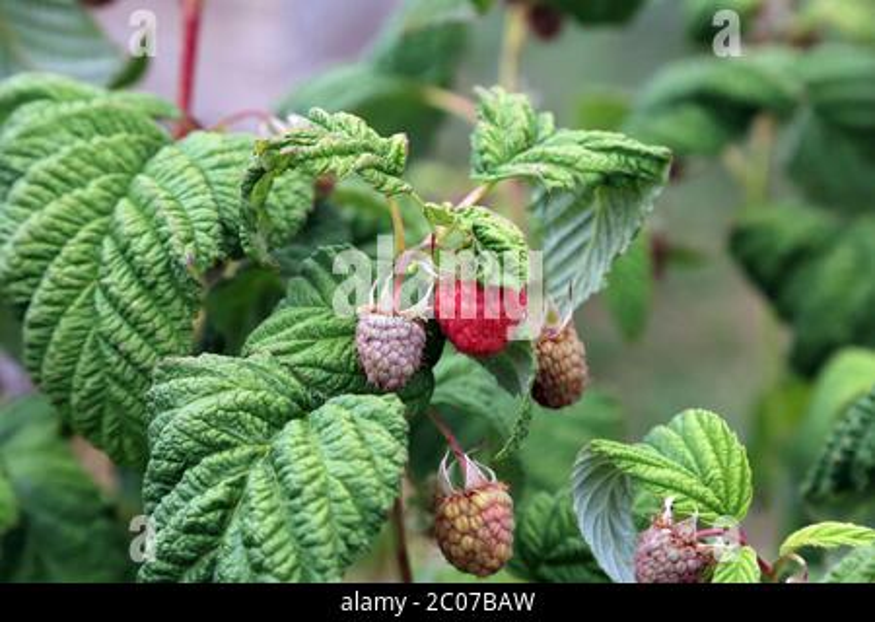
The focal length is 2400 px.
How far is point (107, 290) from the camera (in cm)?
52.3
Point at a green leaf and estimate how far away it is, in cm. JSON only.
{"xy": [265, 473], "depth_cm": 46.6}
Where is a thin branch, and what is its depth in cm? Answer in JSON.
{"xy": [401, 541], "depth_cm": 54.5}
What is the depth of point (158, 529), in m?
0.46
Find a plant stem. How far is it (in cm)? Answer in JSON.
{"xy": [397, 249], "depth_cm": 49.4}
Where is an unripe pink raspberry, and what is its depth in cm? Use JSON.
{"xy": [475, 521], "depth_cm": 48.0}
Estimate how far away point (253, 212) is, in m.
0.51
